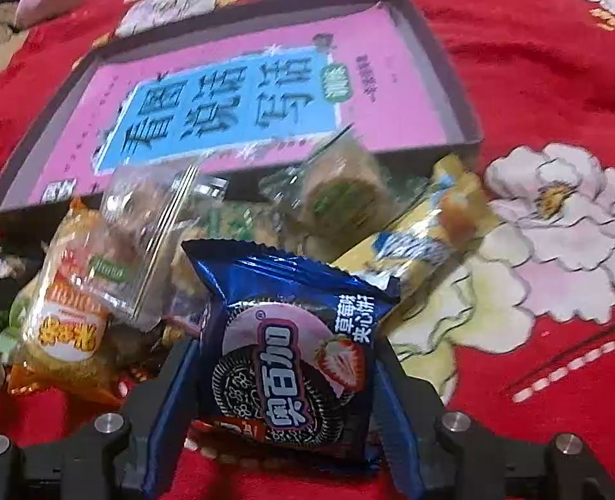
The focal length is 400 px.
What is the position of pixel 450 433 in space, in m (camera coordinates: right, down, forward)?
(0.030, 0.038, 0.072)

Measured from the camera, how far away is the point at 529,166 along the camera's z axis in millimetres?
176

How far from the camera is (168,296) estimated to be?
0.14m

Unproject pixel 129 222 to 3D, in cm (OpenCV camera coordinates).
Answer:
(-6.9, -1.0, 14.3)

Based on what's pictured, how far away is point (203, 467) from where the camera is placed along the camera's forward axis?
0.423 ft

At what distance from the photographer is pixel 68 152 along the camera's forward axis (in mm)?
265

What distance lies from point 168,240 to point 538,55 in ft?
0.90

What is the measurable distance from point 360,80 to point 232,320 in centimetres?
20.8

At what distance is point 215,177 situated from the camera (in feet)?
0.57

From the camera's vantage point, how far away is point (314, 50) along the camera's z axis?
0.28m

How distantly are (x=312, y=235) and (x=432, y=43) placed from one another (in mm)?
165

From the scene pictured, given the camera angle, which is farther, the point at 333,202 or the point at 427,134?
the point at 427,134

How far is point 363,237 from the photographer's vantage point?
0.16 metres

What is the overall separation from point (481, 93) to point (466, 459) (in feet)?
0.75

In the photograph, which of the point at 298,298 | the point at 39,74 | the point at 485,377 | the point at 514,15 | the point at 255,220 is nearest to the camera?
the point at 298,298

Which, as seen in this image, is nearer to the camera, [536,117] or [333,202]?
[333,202]

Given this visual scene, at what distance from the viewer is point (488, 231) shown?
16.5 cm

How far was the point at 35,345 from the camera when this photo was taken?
0.421 feet

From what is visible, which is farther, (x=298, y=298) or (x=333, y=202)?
(x=333, y=202)

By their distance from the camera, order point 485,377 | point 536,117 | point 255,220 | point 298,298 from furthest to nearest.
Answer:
point 536,117
point 255,220
point 485,377
point 298,298

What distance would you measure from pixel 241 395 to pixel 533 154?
180 millimetres

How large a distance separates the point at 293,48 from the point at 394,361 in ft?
0.90

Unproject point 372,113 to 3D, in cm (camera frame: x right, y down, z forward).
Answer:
(4.0, -8.2, 22.8)
